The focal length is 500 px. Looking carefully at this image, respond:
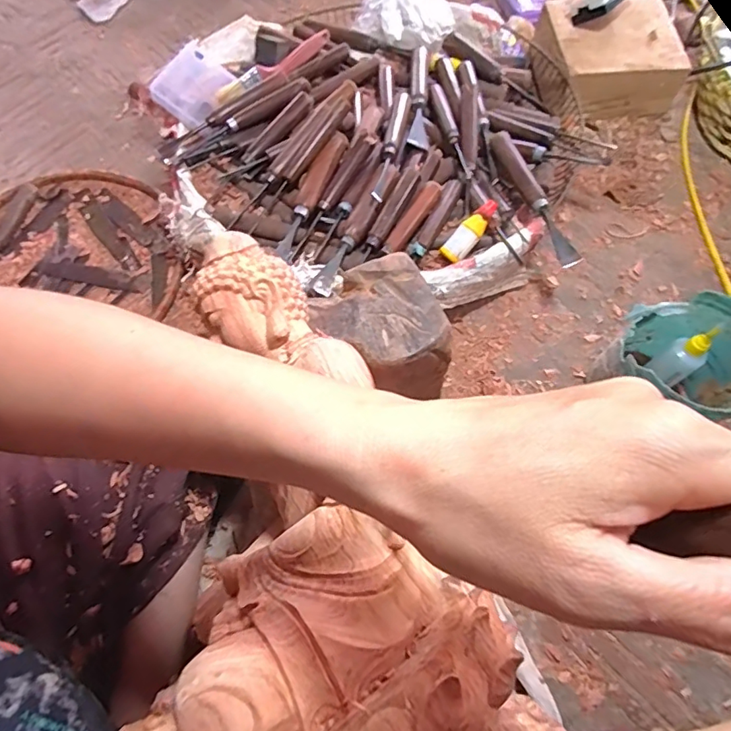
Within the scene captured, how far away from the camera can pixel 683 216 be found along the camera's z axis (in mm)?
598

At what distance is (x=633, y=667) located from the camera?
420 millimetres

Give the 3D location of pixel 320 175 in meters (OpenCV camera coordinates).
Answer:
(-0.049, -0.209, 0.551)

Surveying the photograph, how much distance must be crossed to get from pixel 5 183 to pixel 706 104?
92.6cm

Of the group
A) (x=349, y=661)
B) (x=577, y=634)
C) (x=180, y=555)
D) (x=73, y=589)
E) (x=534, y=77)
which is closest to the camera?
(x=349, y=661)

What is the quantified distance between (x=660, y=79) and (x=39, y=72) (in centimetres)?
88.9

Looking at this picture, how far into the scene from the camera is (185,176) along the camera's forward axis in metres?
0.578

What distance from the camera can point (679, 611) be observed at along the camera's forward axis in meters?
0.108

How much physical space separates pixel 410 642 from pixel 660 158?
0.649m

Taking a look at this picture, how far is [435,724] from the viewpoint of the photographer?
20.5 centimetres

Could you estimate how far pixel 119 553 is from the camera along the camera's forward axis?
14.09 inches

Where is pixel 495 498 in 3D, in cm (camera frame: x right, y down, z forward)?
(3.2, 3.3, 12.6)

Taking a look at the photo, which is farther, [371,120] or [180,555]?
[371,120]

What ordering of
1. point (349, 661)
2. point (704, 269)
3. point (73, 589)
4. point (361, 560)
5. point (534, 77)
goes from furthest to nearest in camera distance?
point (534, 77) → point (704, 269) → point (73, 589) → point (361, 560) → point (349, 661)

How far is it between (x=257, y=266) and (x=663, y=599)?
28.0cm

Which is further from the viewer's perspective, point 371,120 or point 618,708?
point 371,120

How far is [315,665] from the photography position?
20.8 cm

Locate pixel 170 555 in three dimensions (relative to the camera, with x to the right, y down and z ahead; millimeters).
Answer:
(-151, 147, 387)

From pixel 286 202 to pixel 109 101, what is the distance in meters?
0.402

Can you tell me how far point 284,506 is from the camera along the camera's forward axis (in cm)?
30.7

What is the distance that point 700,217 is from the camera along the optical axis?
0.594 metres

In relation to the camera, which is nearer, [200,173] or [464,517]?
[464,517]

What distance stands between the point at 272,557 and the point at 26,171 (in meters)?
0.711
